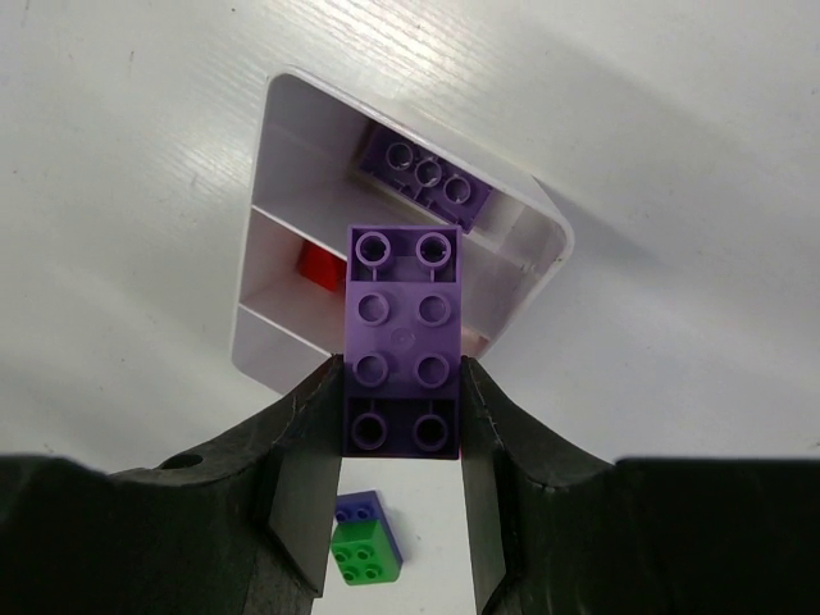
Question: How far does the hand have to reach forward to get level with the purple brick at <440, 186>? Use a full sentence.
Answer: Projected onto the approach axis, the distance from the fingertips to the purple brick at <440, 186> comes to 4.8 in.

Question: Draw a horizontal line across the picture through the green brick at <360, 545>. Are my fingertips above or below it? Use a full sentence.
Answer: The fingertips appear above the green brick at <360, 545> in the picture.

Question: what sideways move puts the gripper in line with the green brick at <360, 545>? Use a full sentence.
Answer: Lining my fingers up with the green brick at <360, 545> takes a sideways move of 1.3 in to the left.

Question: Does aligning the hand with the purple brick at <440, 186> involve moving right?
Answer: Yes.

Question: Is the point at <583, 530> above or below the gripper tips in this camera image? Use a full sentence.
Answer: The point at <583, 530> appears below the gripper tips in the camera image.

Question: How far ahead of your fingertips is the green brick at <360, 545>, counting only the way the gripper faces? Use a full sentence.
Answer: Moving straight along its axis, the tool tip reaches the level of the green brick at <360, 545> after 0.3 in.

